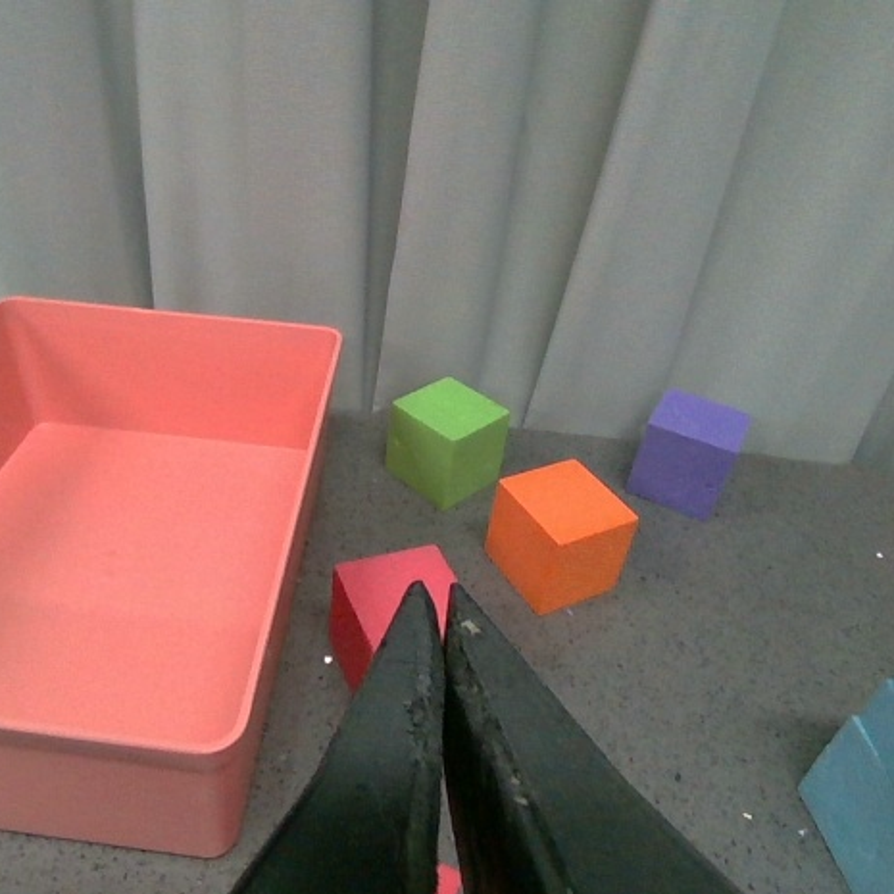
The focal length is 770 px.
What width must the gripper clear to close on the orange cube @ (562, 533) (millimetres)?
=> 83 millimetres
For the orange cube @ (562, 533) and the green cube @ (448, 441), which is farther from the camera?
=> The green cube
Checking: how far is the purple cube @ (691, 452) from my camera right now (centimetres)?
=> 53.7 centimetres
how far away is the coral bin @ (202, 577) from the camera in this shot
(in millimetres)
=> 477 millimetres
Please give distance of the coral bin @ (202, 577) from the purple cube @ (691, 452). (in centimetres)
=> 34.6 centimetres
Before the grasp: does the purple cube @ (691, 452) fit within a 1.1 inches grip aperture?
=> Nope
